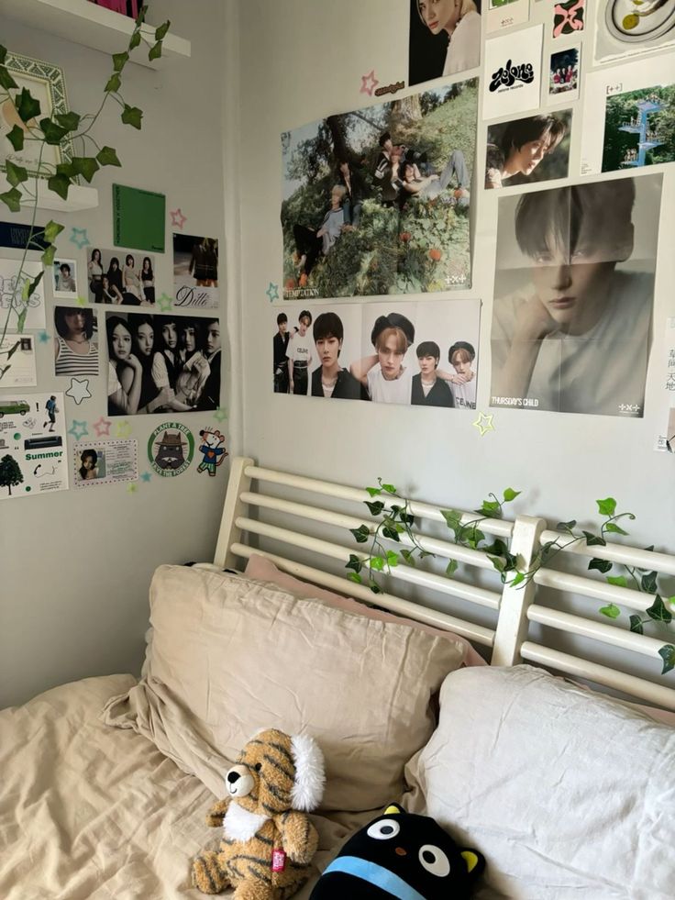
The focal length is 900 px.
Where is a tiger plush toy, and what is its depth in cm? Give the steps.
Position in the image: (264, 820)
Edges: (238, 899), (295, 736)
Span in pixels = sqrt((295 - 238)^2 + (899 - 736)^2) = 173 px
Real span ≈ 31.9 cm
Depth = focal length * real span / span in pixels = 900 * 31.9 / 173 = 166.0 cm
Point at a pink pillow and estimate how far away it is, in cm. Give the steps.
Position in the image: (346, 603)
Edges: (247, 564), (485, 661)
Span in pixels = sqrt((485 - 247)^2 + (661 - 564)^2) = 257 px
Real span ≈ 62.5 cm
Depth = focal length * real span / span in pixels = 900 * 62.5 / 257 = 218.9 cm
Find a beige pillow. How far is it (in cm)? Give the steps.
Position in the image: (284, 682)
Edges: (149, 654), (433, 717)
Span in pixels = sqrt((433 - 149)^2 + (717 - 654)^2) = 291 px
Real span ≈ 61.2 cm
Depth = focal length * real span / span in pixels = 900 * 61.2 / 291 = 189.3 cm
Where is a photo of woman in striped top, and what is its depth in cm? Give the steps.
Position in the image: (75, 342)
Edges: (72, 306), (78, 376)
Span in pixels = sqrt((78 - 72)^2 + (376 - 306)^2) = 70 px
Real span ≈ 17.1 cm
Depth = focal length * real span / span in pixels = 900 * 17.1 / 70 = 219.9 cm
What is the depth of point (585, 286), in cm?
180.4
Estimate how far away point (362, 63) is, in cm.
211.8
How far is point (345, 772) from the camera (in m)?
1.764
